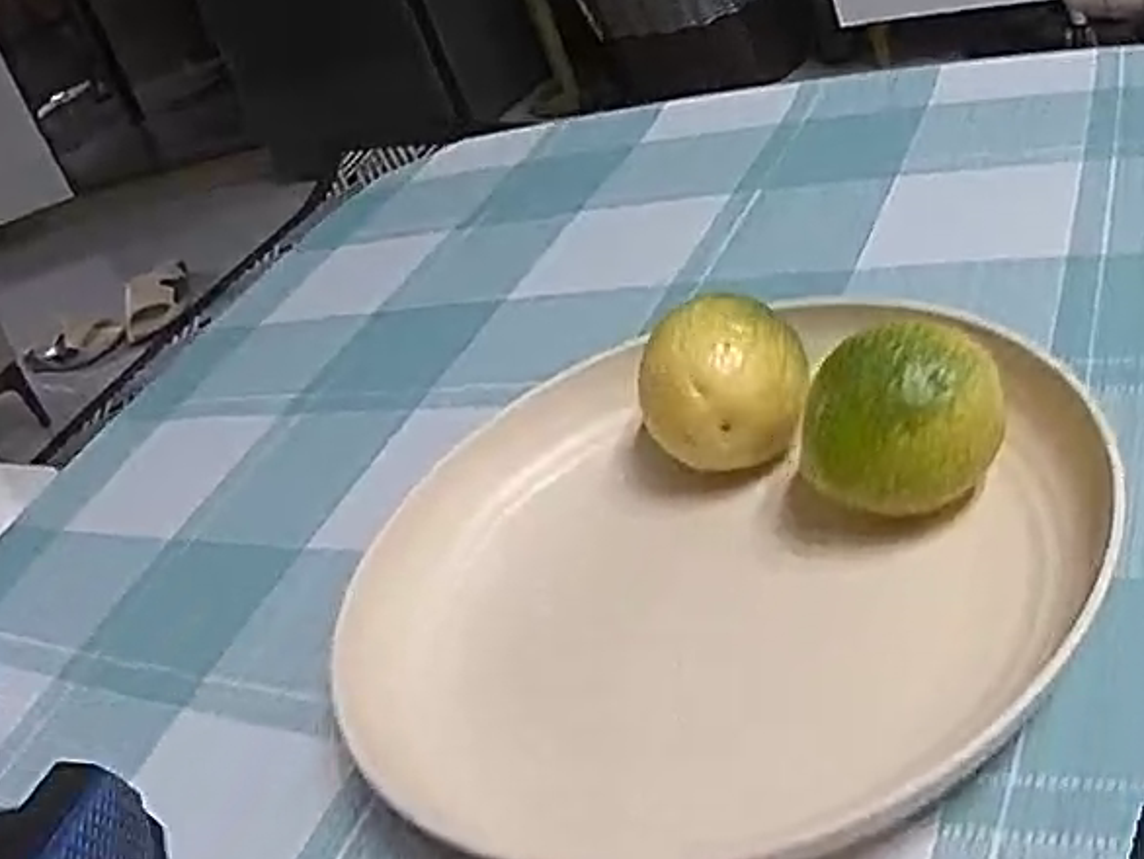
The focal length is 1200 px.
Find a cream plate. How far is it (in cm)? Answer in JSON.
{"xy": [588, 666], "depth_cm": 30.1}
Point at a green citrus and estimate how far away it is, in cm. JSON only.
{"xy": [904, 416], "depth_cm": 28.3}
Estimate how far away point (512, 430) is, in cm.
37.0
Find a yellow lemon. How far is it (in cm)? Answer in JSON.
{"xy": [719, 383], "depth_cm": 32.2}
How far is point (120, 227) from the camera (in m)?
2.677
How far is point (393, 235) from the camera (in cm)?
59.6
